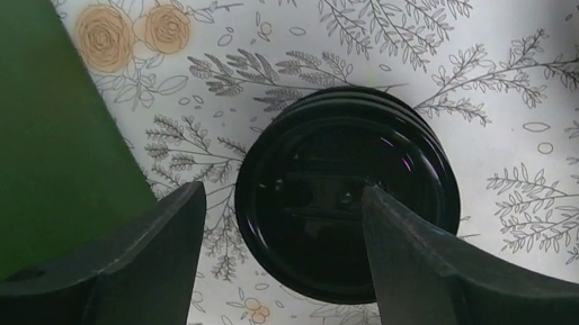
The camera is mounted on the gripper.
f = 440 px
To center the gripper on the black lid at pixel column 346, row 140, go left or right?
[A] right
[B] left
A
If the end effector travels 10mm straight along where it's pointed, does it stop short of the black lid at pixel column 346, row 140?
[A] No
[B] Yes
B
